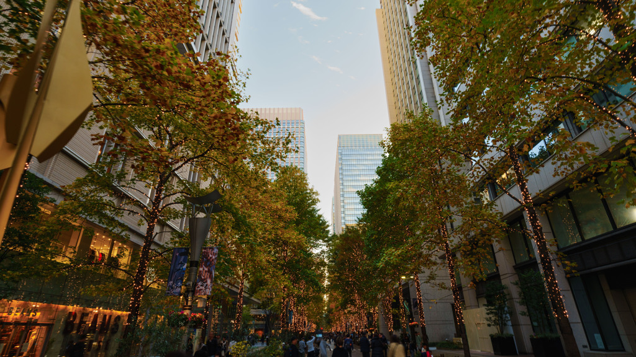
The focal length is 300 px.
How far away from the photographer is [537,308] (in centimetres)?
1494

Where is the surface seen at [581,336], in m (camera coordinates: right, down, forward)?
(11.45, 6.88, 13.09)

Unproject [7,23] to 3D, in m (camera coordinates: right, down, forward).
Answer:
(-5.55, -2.79, 5.38)

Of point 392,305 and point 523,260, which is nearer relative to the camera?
point 523,260

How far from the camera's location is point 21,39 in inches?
202

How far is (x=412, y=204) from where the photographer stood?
14.1m

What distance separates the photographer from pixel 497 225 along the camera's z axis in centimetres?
1356

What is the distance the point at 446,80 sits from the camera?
39.4 ft

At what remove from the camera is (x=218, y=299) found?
17.9m

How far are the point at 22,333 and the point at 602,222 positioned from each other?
85.5ft

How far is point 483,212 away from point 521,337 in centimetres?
1003

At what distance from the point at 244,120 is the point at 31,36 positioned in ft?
18.0

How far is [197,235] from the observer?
9.02 meters

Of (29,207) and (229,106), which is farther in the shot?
(29,207)

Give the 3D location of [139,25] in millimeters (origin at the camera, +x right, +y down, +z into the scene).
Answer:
(-3740, -3207, 6297)

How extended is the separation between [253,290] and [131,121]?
55.1ft

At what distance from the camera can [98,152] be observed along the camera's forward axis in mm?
16844

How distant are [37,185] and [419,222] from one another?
16744 millimetres

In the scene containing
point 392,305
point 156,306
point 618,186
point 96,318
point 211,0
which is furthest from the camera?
point 392,305

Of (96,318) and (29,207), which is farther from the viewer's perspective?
(96,318)

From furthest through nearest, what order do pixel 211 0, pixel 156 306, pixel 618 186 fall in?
pixel 211 0 → pixel 156 306 → pixel 618 186

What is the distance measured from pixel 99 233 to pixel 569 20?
2324 centimetres

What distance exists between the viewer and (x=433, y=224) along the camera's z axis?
1370 centimetres
